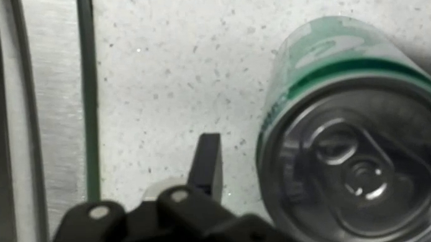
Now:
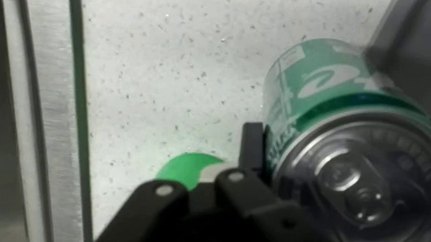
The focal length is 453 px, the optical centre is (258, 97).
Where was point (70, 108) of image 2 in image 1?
[80, 187]
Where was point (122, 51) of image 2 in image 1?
[144, 116]
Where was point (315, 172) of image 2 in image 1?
moved
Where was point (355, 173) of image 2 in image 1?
moved
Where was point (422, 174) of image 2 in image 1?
moved
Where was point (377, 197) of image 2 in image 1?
moved
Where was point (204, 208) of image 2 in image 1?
on the gripper
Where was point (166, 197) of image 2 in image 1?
on the gripper
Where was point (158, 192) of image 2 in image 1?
on the gripper
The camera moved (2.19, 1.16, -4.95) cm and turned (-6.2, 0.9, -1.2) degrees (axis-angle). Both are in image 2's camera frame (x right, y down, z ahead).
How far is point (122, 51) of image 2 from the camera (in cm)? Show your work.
Same point in image 1: (144, 116)
Lens distortion: small
With the camera's turn undone = (144, 116) rotated by (6.2, -0.9, 1.2) degrees = (136, 64)
Disparity in x = 136 - 122 = 14 px
Pixels from centre = 136 - 258 = -122 px
Depth = (focal length * move right - pixels from centre * move ahead) / disparity = (453 * 2.19 - (-122) * (-4.95)) / 14 = (992.07 - 603.9) / 14 = 388.17 / 14 = 27.7 cm
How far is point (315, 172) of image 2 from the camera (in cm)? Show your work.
Same point in image 1: it moved, so can't triangulate
Depth ≈ 13.5 cm
